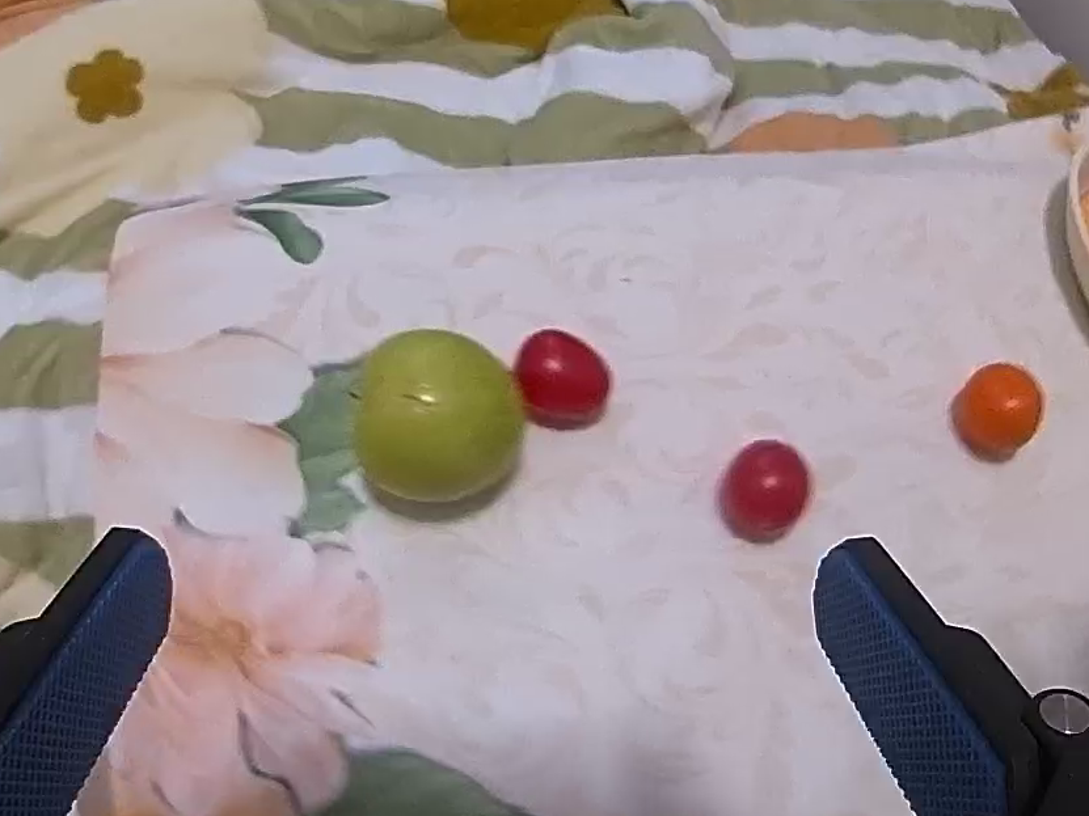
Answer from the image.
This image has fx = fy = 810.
The true width of the green apple seen at (439, 406) is 51 mm.
